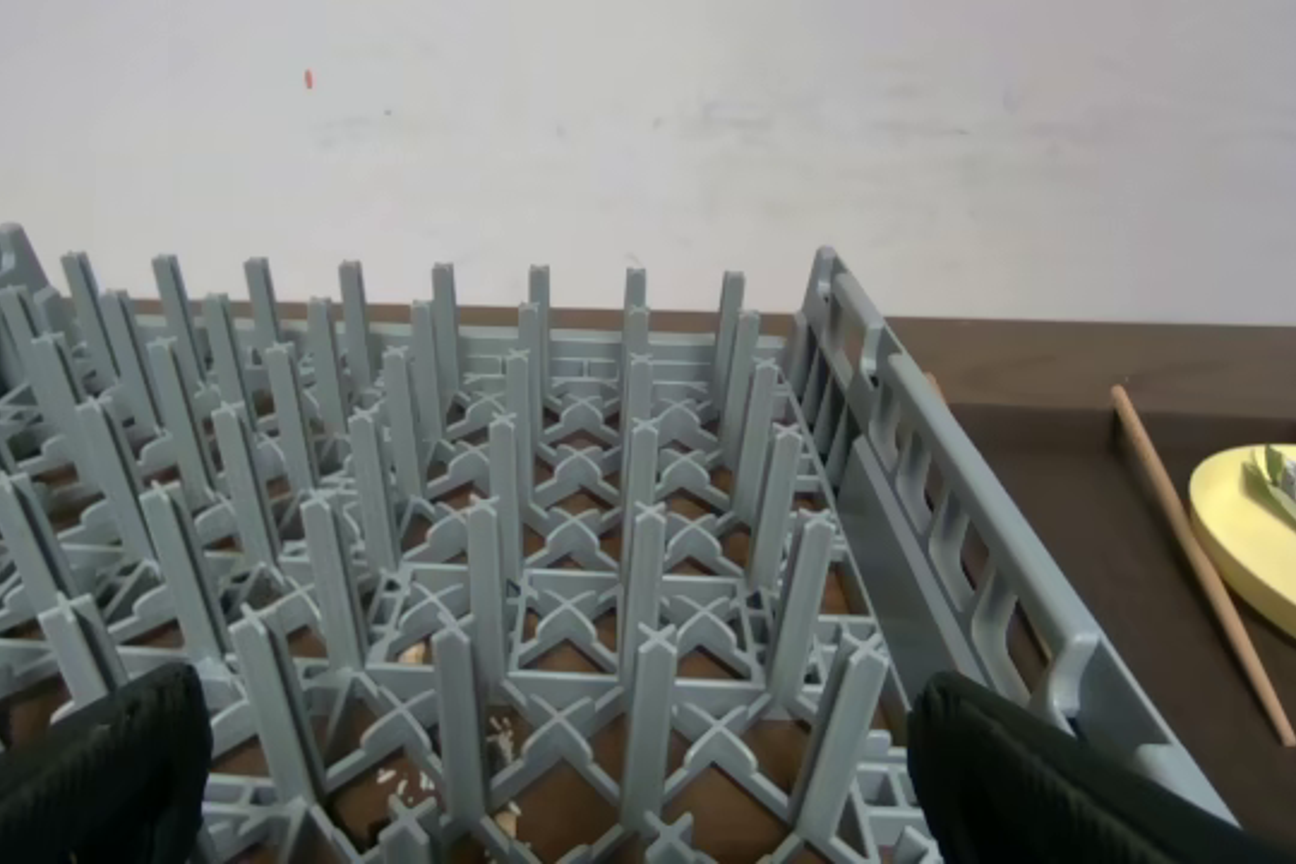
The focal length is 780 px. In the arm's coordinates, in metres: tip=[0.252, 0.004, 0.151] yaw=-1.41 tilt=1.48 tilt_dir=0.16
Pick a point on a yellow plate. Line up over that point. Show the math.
Yellow plate: at (1268, 560)
Spot straight below the gripper: below the picture
Offset right in the picture ≈ 0.323 m
Offset up in the picture ≈ 0.208 m
Picture right, in the arm's axes = (cos(yaw), sin(yaw)) = (cos(-1.41), sin(-1.41)) = (0.160, -0.987)
Picture up, in the arm's axes = (-sin(yaw), cos(yaw)) = (0.987, 0.160)
Move = offset right · picture right + offset up · picture up = 0.323 · (0.160, -0.987) + 0.208 · (0.987, 0.160) = (0.257, -0.286) m
Target = tip + move = (0.252, 0.004) + (0.257, -0.286) = (0.509, -0.282) m
Length of the move = √(0.257² + (-0.286)²) = 0.385 m
Lined up to begin with (within 0.02 m)? 0.385 ≥ 0.02, so no
